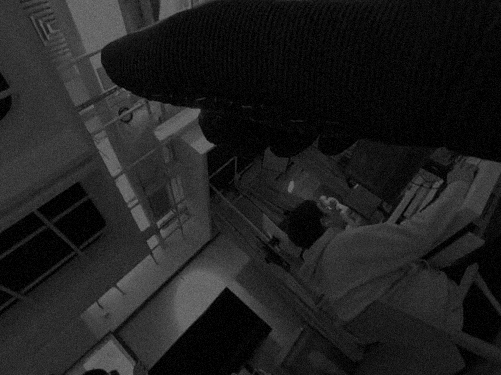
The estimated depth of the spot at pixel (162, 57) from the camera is 7.5 centimetres.
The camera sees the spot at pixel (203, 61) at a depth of 7.0 centimetres.
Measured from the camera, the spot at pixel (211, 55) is 6.9 centimetres away.
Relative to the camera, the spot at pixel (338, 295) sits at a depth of 109.8 centimetres.
